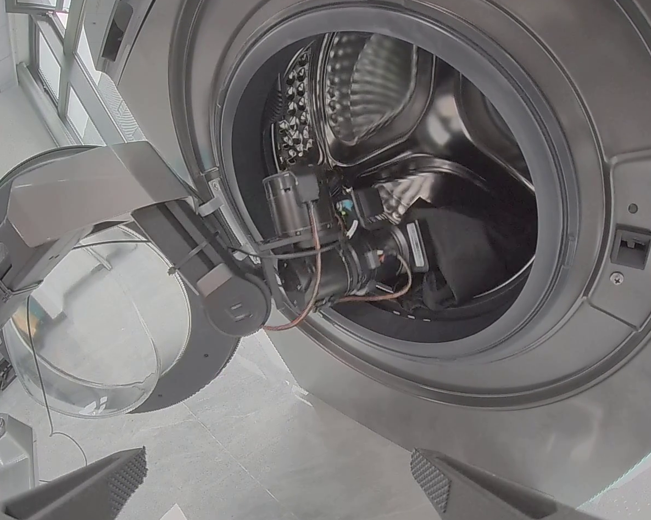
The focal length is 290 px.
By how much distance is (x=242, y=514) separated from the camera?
408 millimetres

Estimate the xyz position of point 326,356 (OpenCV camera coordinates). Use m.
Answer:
(0.004, 0.149, 0.428)

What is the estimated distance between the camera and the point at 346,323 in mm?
345

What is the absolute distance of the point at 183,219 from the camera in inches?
8.45

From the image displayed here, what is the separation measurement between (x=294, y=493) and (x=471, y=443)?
1.158ft

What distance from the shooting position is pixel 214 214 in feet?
1.147

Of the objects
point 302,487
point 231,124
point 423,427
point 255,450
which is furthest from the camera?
point 255,450

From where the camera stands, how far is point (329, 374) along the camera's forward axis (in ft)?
1.516

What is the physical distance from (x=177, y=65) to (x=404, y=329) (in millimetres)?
359

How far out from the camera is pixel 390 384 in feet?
1.141

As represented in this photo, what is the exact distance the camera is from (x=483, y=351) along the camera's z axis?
0.741ft

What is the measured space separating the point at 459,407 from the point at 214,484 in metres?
0.551

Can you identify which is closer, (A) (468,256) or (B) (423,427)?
(A) (468,256)

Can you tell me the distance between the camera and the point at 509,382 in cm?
22.4

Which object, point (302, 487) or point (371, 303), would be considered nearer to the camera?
point (371, 303)

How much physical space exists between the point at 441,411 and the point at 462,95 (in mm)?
403

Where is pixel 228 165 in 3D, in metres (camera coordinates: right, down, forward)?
(-0.099, -0.103, 0.289)

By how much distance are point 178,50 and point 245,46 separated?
0.283 ft

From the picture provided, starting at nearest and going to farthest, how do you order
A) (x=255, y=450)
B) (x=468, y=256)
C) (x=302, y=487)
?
(x=468, y=256) < (x=302, y=487) < (x=255, y=450)

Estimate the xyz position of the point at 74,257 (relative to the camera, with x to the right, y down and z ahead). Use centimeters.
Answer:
(-29.8, -1.5, 26.3)

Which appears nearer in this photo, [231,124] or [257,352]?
[231,124]

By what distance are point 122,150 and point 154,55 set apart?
0.438 ft

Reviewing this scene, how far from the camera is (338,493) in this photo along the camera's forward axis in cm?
42.0
